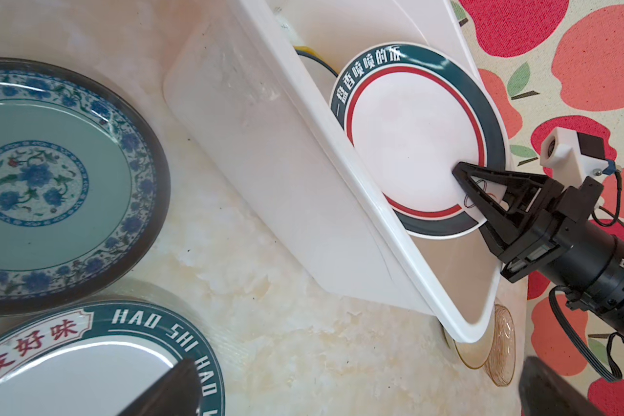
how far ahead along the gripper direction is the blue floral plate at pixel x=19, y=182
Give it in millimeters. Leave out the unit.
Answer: 133
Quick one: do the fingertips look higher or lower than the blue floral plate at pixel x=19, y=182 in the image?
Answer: lower
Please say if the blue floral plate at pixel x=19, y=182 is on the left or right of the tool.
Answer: left
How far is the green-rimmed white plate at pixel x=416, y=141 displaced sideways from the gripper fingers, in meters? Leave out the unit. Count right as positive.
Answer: 0.059
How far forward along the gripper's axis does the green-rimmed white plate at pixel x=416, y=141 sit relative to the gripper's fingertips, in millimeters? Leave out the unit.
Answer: 242
